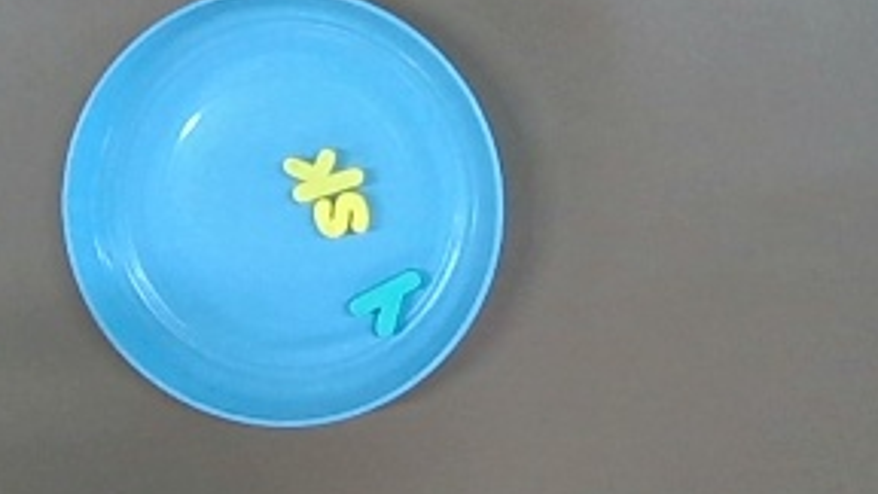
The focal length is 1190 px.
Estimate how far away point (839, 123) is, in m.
0.532
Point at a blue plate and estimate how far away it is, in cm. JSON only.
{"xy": [181, 254], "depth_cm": 55.0}
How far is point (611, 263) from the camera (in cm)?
54.2
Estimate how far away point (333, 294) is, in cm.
54.6
